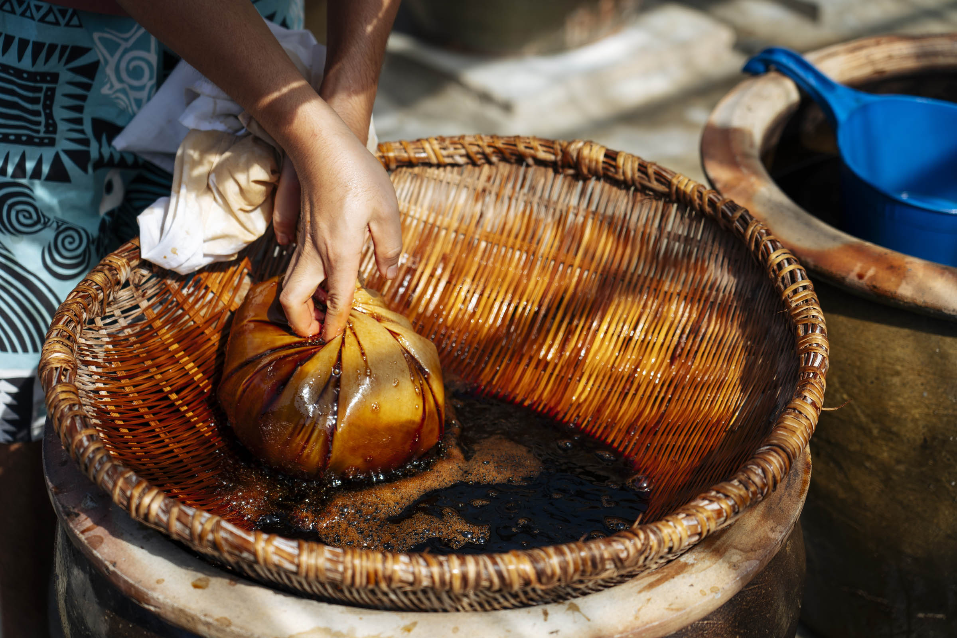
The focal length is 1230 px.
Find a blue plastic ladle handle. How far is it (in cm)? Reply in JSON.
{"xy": [809, 82], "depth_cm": 114.1}
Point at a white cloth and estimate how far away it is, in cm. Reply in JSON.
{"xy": [210, 164], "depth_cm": 92.0}
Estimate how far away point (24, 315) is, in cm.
93.5
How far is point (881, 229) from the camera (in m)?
1.04
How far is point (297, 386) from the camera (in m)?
0.87
